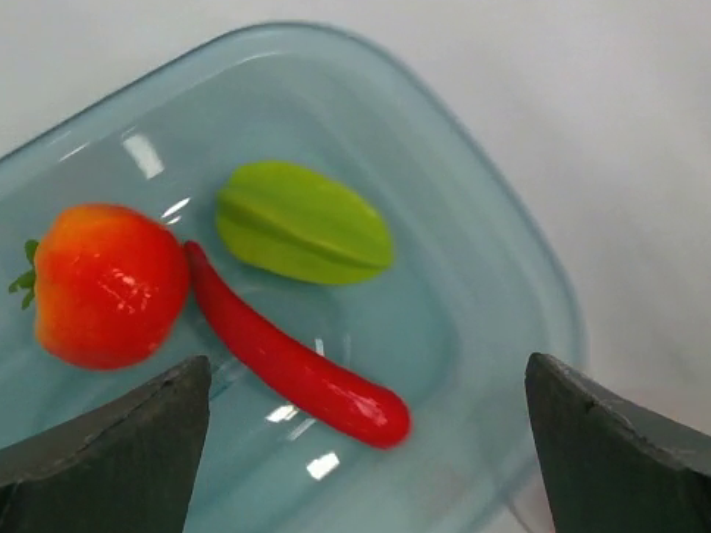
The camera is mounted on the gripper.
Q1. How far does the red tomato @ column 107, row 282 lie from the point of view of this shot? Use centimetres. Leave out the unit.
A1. 25.3

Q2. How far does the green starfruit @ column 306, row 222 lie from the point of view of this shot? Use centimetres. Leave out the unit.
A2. 30.9

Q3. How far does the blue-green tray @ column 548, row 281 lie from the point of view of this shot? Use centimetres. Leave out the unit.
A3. 36.9

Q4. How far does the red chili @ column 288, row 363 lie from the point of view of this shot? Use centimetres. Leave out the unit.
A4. 29.9

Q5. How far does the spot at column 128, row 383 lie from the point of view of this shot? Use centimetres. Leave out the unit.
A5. 31.2

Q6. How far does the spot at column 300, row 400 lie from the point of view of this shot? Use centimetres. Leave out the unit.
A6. 30.1

